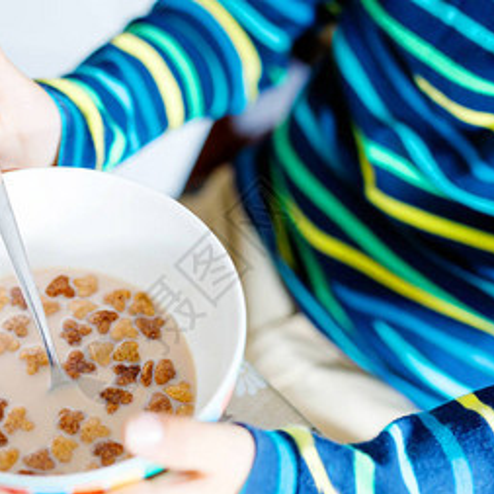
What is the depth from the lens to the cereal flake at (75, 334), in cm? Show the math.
Edge pixels: (59, 332), (92, 332)
Actual size across the line of sight ~ 2.0 cm
Apparent size = 92 - 59 = 33 px
Focal length ~ 810 px
Depth = focal length * actual size / apparent size = 810 * 2.0 / 33 = 49.1 cm
